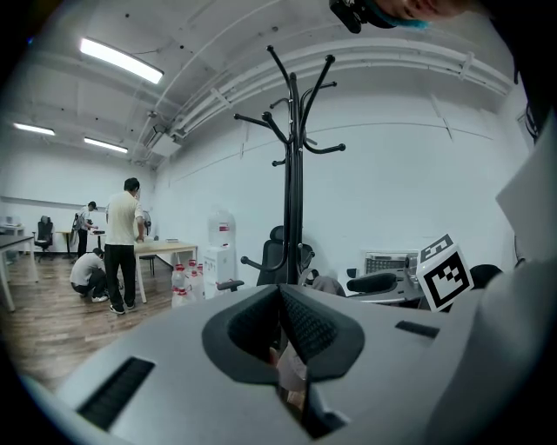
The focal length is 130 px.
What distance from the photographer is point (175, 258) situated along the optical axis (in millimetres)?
2582

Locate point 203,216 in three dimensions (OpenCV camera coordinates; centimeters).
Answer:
(-126.0, -7.0, 205.7)

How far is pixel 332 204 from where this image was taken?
116.9 cm

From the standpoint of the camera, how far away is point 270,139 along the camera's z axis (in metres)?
1.54

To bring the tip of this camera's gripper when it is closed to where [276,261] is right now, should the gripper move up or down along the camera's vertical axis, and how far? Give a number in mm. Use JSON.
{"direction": "down", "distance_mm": 331}

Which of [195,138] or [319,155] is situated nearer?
[319,155]

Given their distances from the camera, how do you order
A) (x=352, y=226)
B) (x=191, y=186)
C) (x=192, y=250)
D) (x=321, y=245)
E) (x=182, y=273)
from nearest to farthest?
(x=352, y=226) < (x=321, y=245) < (x=182, y=273) < (x=192, y=250) < (x=191, y=186)

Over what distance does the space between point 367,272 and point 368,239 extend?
50.0 centimetres

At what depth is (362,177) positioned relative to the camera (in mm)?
1055

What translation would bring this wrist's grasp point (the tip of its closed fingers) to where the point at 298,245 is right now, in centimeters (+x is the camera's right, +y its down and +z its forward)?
(4.3, 0.6, 20.1)

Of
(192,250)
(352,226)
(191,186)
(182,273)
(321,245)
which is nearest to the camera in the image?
(352,226)

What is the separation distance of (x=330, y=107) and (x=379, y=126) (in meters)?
0.62

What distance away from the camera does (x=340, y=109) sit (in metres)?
1.15

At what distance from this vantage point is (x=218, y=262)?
1.43 m

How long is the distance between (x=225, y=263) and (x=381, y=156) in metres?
2.05

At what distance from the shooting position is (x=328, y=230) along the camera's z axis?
46.24 inches

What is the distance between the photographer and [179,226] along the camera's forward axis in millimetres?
2484

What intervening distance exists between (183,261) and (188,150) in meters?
2.56

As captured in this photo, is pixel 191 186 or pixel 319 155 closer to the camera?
pixel 319 155

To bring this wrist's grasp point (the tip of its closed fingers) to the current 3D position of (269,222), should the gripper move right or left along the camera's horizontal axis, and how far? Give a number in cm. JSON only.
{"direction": "left", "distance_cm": 10.1}

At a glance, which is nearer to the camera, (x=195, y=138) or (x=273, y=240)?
(x=273, y=240)

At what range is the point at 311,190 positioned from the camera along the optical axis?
127.1cm

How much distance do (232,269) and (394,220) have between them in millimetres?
1856

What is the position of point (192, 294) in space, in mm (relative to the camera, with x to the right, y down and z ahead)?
(-876, 759, 1119)

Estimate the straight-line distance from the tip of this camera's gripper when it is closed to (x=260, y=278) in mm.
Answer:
1218

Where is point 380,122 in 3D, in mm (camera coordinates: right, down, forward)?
(1063, -1024, 956)

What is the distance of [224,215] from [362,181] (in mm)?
1573
